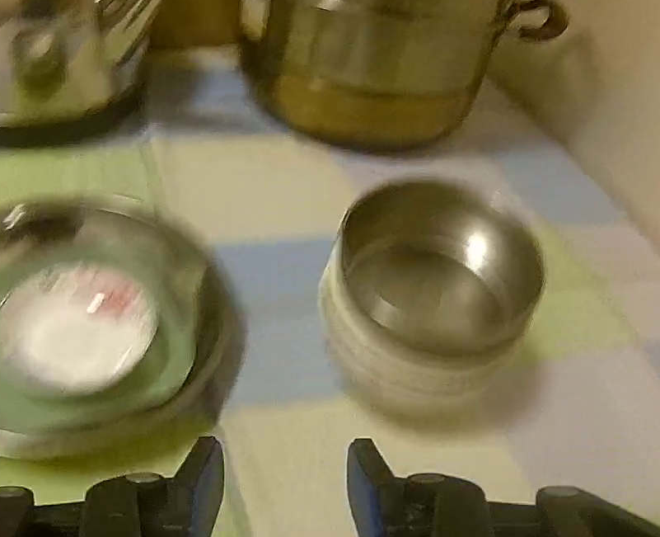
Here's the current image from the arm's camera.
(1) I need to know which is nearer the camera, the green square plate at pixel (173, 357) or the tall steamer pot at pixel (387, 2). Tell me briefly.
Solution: The green square plate.
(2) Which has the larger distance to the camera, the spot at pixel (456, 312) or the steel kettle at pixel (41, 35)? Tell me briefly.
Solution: It's the steel kettle at pixel (41, 35).
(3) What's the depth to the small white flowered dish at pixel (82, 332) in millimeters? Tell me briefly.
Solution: Close to 369 mm.
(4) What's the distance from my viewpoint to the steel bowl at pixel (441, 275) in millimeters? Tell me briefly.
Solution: It's about 362 mm away.
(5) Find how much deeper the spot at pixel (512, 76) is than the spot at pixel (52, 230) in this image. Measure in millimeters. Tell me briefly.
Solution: About 361 mm.
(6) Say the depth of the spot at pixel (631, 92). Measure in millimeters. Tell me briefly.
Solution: Somewhere near 585 mm.
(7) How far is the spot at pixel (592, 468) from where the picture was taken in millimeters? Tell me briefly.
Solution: 366 mm or so.
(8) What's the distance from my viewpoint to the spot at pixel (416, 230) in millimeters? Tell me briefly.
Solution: Roughly 371 mm from the viewpoint.
